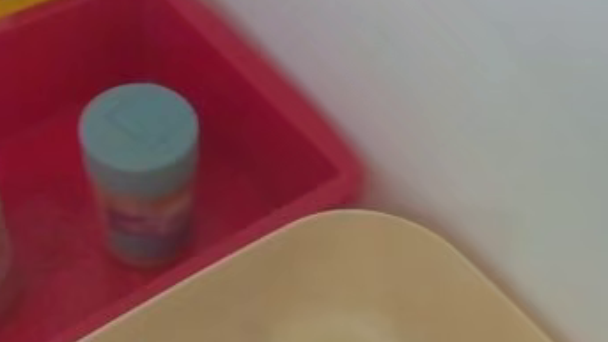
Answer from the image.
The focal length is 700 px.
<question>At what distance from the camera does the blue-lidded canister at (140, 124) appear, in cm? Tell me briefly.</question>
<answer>The range from the camera to the blue-lidded canister at (140, 124) is 28.9 cm.</answer>
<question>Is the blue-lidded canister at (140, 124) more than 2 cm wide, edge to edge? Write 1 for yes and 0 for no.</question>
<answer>1</answer>
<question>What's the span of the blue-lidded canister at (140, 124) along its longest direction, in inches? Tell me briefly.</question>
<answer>In real life, the blue-lidded canister at (140, 124) is about 3.3 in long.</answer>
